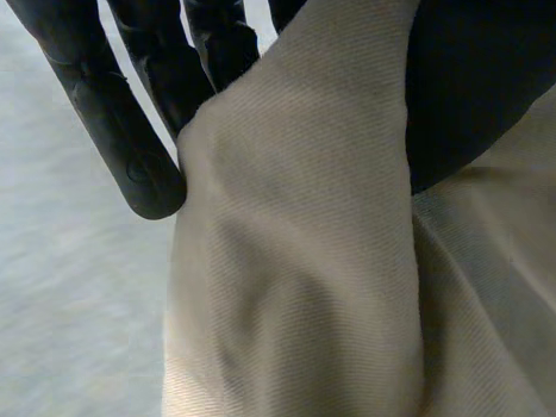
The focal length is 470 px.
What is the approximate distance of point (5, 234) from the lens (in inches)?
23.94

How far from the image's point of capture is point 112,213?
0.660 meters

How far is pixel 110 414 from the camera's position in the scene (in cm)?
64.1

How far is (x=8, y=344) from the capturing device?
60.1cm

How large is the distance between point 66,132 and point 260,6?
37.0 cm

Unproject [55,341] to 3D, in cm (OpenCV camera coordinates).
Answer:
(-29.7, 17.7, 62.2)

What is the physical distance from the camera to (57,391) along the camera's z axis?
2.029ft

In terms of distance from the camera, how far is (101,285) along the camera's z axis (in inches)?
25.53

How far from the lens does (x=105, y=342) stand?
2.115ft

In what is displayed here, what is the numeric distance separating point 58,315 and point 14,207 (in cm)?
15.3

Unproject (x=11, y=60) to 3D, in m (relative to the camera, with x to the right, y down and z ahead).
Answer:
(-0.357, -0.199, 0.624)

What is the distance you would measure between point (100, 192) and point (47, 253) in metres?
0.107

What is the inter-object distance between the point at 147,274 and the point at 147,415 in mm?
198

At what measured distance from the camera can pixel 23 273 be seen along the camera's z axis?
61.3 centimetres

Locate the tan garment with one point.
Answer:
[318,275]
